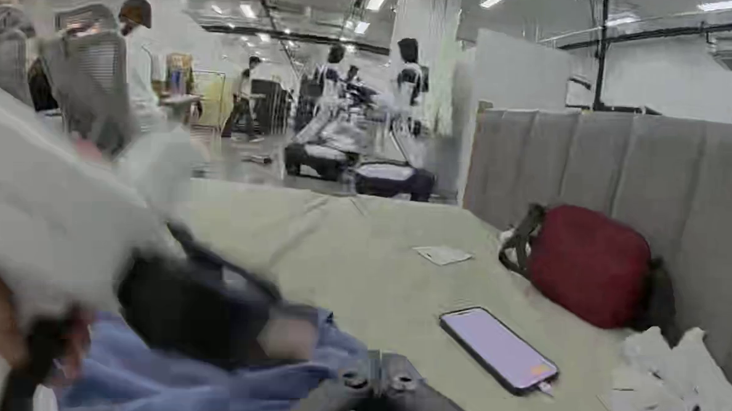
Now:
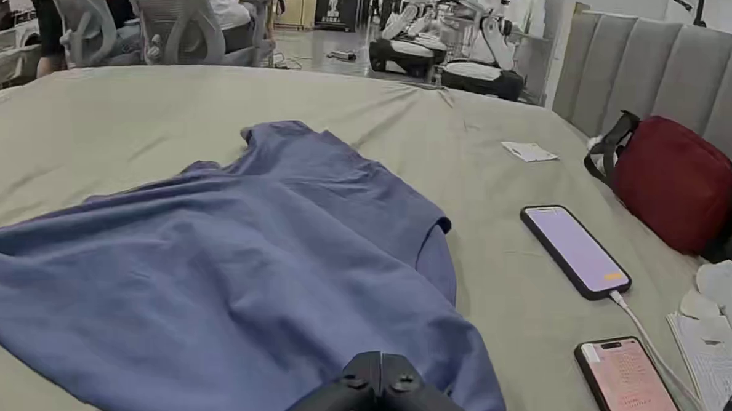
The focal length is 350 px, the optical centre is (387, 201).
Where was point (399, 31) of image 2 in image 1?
[313, 134]
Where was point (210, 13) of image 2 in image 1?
[130, 114]
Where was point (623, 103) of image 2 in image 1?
[530, 195]
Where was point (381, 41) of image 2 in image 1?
[295, 145]
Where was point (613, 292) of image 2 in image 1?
[541, 384]
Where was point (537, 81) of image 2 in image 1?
[448, 178]
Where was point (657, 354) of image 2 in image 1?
out of view
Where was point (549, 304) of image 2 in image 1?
[478, 408]
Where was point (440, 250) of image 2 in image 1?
hidden
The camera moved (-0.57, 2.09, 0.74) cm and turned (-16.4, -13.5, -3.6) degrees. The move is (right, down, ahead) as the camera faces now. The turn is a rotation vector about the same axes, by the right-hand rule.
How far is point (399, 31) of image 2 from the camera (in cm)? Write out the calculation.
In image 1: (313, 134)
Lens distortion: too large to triangulate
Depth by eye: about 355.8 cm
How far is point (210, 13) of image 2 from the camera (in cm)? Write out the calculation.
In image 1: (130, 114)
Lens distortion: too large to triangulate
Depth by eye: about 108.1 cm
